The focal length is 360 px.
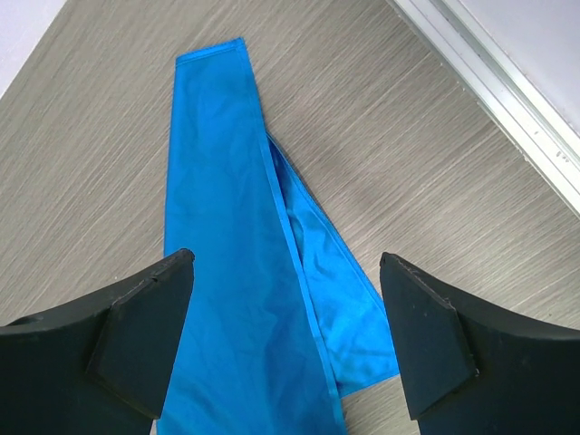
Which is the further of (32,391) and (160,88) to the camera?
(160,88)

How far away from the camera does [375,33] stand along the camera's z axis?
1.055 feet

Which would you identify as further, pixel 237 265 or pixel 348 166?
pixel 237 265

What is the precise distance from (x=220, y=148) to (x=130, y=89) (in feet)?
0.418

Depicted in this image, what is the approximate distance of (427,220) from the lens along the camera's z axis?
1.098ft

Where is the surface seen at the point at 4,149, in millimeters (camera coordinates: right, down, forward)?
(-368, -86, 451)

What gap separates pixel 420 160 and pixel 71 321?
0.313 meters

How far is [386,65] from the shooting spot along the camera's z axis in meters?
0.323

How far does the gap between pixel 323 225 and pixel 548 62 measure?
0.778 ft

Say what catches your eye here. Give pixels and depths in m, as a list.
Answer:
- pale rail (489, 63): 0.312 m
- napkin (217, 208): 0.384 m

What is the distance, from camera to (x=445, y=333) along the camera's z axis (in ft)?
0.284

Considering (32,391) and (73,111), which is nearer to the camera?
(32,391)

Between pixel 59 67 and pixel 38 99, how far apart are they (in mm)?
50

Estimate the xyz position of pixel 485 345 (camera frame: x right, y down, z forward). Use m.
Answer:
(0.038, 0.025, 0.069)

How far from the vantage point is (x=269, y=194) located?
1.193 feet

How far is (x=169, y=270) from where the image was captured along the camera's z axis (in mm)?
121

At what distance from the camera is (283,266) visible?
0.372 meters

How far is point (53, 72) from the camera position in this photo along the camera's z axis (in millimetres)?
415
